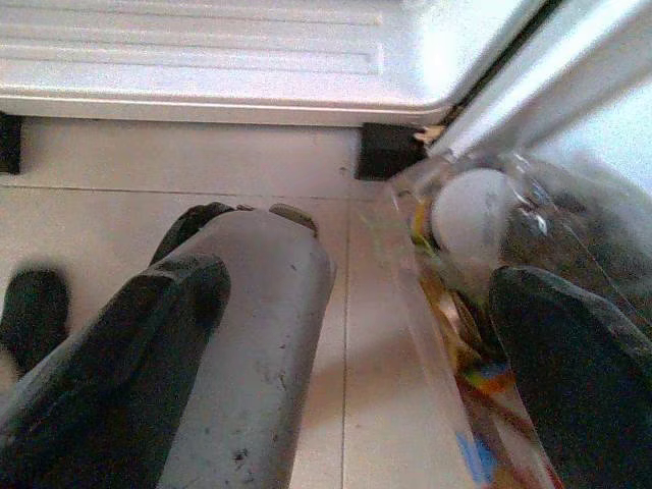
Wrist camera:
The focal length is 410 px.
[INFO] 3D dist point (528, 277) to point (595, 296): 1.4 centimeters.
[INFO] d(point (541, 29), point (561, 446)): 25.6 centimeters.
[INFO] sensor-to-point (300, 348) distance: 12.3 centimeters.
[INFO] point (528, 277) depth value: 8.8 centimeters.
[INFO] nearer to lens (point (541, 29) / point (162, 182)): Point (541, 29).
[INFO] measured distance point (429, 75) to point (300, 348): 40.7 centimeters.
